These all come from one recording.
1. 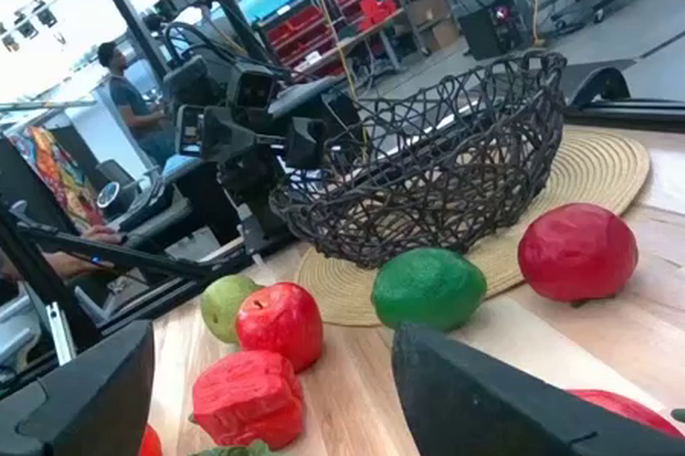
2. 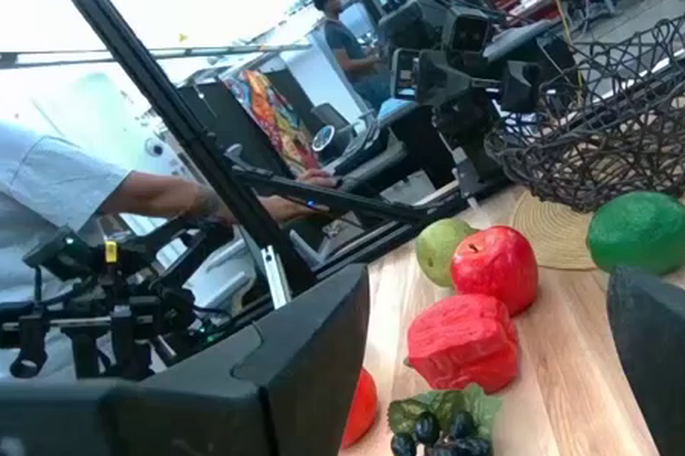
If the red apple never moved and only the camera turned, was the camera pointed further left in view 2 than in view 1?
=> yes
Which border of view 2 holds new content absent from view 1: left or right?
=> left
